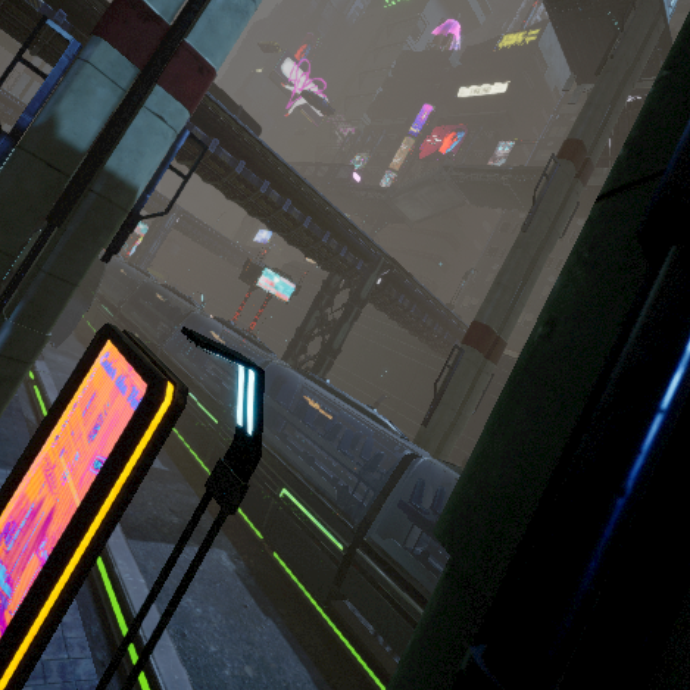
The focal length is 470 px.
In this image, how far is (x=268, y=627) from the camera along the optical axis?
13.4 m

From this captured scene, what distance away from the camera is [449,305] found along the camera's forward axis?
131 feet

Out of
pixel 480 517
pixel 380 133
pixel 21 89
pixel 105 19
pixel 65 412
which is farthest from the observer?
pixel 380 133

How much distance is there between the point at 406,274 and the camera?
84.4ft

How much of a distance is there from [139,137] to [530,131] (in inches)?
2518

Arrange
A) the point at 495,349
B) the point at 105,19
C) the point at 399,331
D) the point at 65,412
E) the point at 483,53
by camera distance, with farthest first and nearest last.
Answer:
the point at 483,53 → the point at 399,331 → the point at 495,349 → the point at 105,19 → the point at 65,412

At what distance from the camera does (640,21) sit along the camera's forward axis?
19.7m

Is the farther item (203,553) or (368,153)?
(368,153)

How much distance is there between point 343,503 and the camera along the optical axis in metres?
17.1

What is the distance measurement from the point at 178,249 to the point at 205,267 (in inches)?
389

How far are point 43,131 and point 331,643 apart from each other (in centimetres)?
1470

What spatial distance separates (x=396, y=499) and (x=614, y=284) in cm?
1452

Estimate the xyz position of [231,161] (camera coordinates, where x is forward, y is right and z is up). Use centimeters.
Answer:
(1798, -446, 731)

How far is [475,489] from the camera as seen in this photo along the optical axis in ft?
3.37

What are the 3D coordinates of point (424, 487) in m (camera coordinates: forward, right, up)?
(14.05, 2.30, -4.05)

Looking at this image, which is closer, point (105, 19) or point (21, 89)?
point (105, 19)

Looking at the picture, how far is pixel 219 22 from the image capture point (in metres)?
9.41

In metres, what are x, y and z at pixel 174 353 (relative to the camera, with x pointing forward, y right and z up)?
(25.86, -9.33, -0.38)

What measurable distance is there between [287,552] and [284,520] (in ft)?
3.06

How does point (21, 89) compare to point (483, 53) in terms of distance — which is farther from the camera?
point (483, 53)

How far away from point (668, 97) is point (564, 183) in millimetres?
21292

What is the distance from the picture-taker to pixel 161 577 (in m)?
3.74

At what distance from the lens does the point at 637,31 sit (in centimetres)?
1966
